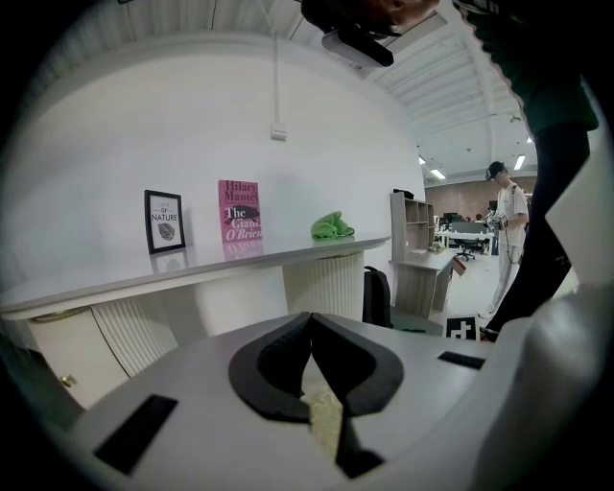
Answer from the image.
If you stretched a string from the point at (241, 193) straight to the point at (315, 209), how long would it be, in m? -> around 0.409 m
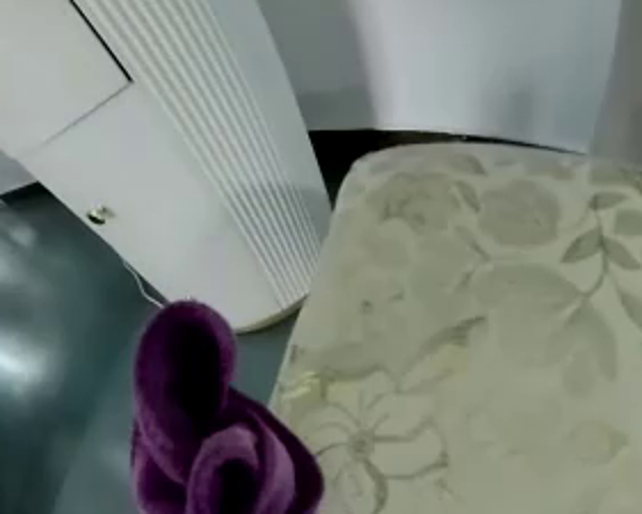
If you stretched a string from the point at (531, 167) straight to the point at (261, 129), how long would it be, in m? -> around 0.336 m
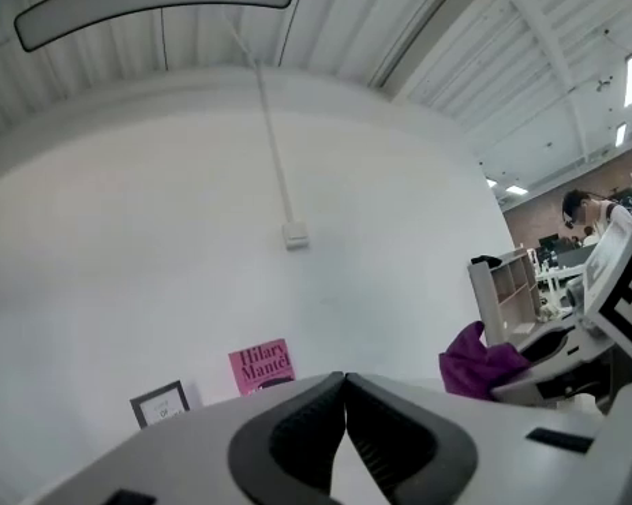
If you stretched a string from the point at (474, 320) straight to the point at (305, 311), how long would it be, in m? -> around 0.971 m
